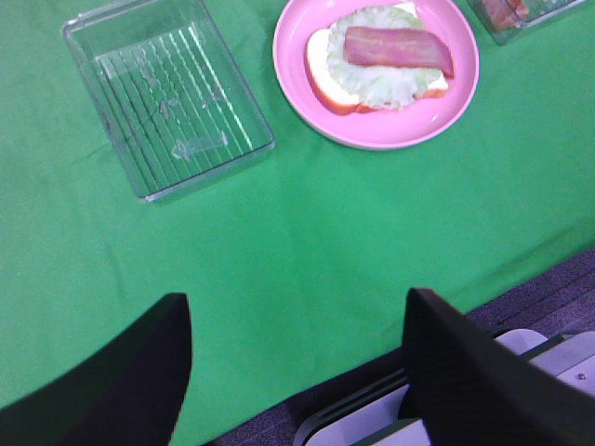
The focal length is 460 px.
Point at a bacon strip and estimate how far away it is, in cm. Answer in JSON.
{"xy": [405, 46], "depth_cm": 47.1}
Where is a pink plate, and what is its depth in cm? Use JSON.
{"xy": [378, 130], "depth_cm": 47.0}
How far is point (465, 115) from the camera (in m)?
0.49
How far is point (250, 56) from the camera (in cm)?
48.9
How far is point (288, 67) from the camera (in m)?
0.48
